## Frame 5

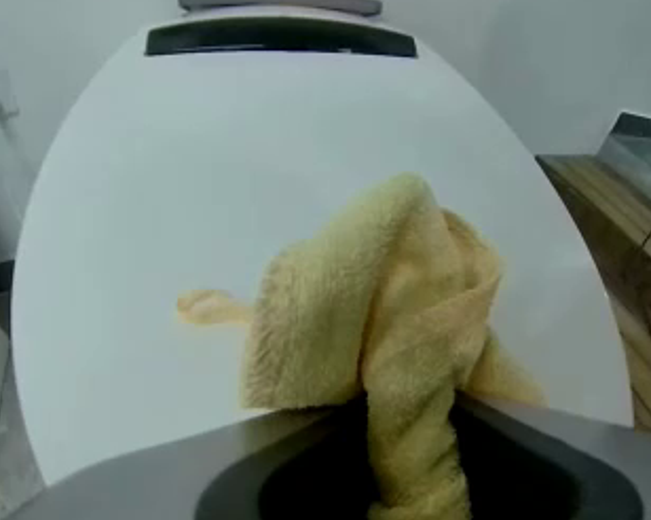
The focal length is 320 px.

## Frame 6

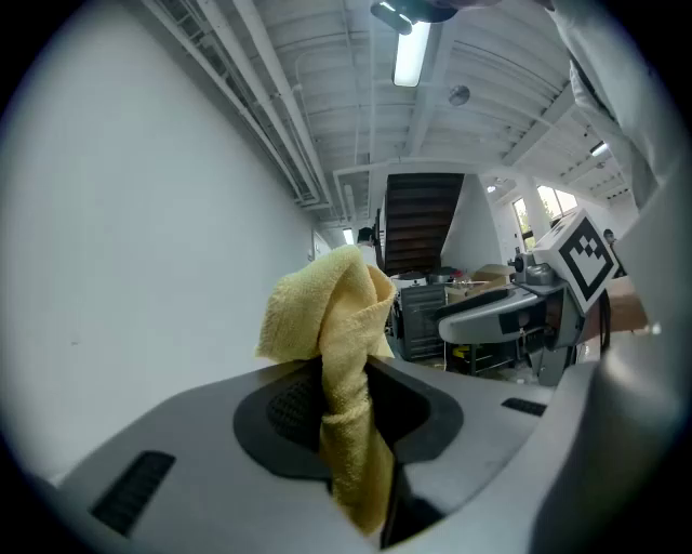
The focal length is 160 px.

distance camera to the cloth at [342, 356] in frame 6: 8.0cm
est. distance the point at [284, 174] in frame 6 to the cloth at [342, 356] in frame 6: 237.6cm
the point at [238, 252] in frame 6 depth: 106.7cm
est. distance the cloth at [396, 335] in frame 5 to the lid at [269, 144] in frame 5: 17.3cm
